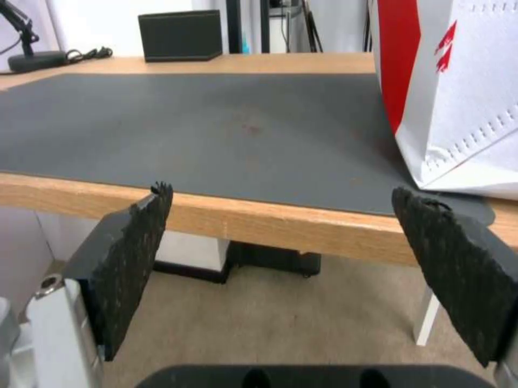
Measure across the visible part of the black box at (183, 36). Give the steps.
Actual size ≈ 22.4 cm
Endpoints: (142, 39), (221, 34)
Size in the image = sqrt((221 - 142)^2 + (39 - 34)^2) = 79 px
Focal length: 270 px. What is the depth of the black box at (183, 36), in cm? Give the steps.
Distance from the camera = focal length * actual size / size in the image = 270 * 22.4 / 79 = 76.6 cm
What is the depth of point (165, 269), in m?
1.277
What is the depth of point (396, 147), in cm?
27.5
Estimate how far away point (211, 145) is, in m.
0.310
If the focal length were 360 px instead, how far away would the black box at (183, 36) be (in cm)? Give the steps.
Distance from the camera = focal length * actual size / size in the image = 360 * 22.4 / 79 = 102.1 cm
